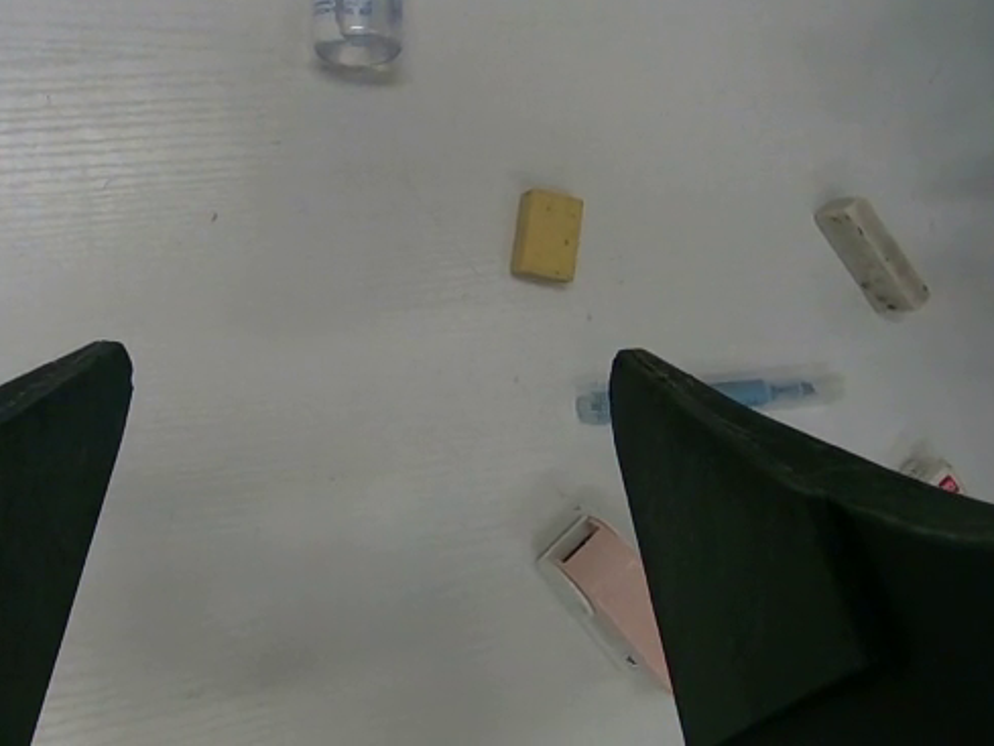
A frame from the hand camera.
How far do I shift left or right to line up with the small tan cube @ (x=549, y=226), in centimeters? Roughly is fine. Just the number. Count right as positive.
6
For this image, determine the depth of the small tan cube @ (x=549, y=226). (Unit: centimeters) Roughly is fine. Just the number.
30
